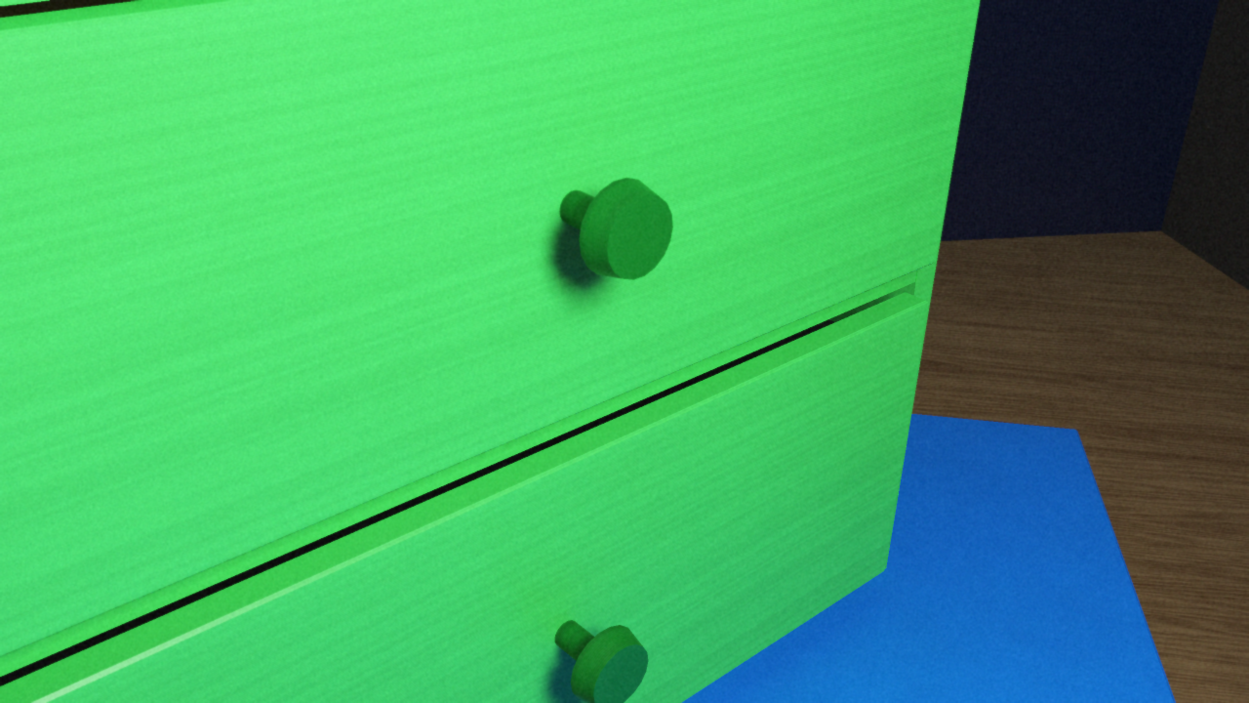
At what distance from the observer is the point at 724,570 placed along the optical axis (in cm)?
47.7

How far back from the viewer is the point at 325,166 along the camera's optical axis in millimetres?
292

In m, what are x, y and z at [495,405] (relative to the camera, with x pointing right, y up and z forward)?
(-0.037, -0.016, 0.360)

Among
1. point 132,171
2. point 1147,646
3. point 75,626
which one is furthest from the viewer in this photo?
point 1147,646

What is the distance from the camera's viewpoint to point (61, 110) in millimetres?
247

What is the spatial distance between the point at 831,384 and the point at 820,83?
125 mm

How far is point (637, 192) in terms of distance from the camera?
12.94 inches

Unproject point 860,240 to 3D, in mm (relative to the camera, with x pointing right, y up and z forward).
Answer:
(86, 40, 457)

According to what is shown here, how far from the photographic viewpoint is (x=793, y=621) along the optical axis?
530 mm

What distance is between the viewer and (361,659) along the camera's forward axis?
1.184ft

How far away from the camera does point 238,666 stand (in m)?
0.330

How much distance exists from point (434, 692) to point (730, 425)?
5.39 inches

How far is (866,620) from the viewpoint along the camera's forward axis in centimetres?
56.4

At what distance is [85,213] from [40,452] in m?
0.054

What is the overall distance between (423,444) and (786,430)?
0.559 feet

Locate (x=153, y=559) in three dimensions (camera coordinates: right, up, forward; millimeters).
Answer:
(-113, -50, 300)

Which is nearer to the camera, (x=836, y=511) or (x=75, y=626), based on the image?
(x=75, y=626)

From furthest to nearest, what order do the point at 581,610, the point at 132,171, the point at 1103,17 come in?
1. the point at 1103,17
2. the point at 581,610
3. the point at 132,171

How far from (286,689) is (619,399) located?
0.139m

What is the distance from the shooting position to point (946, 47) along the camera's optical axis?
1.471 feet

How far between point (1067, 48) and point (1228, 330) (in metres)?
0.760

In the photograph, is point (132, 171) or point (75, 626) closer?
point (132, 171)
